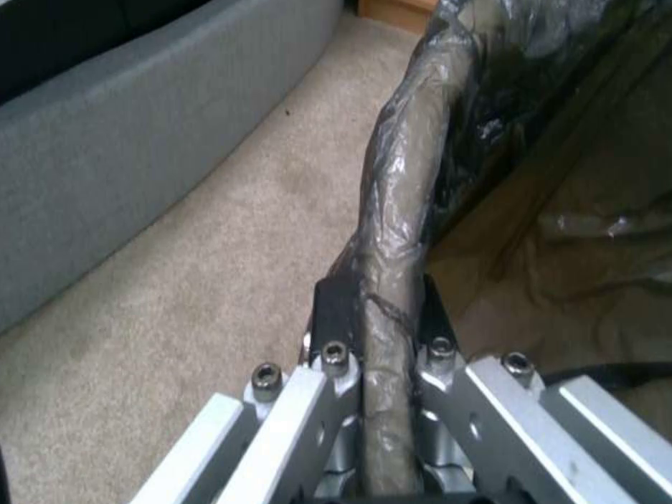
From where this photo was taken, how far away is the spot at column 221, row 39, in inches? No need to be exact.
about 21 inches
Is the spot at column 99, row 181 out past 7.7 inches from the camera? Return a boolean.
true
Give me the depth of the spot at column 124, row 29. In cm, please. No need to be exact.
about 43 centimeters
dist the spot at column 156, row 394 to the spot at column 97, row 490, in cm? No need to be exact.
about 9 centimeters
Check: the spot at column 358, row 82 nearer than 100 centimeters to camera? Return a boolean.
true
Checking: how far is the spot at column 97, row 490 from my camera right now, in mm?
about 362 millimeters
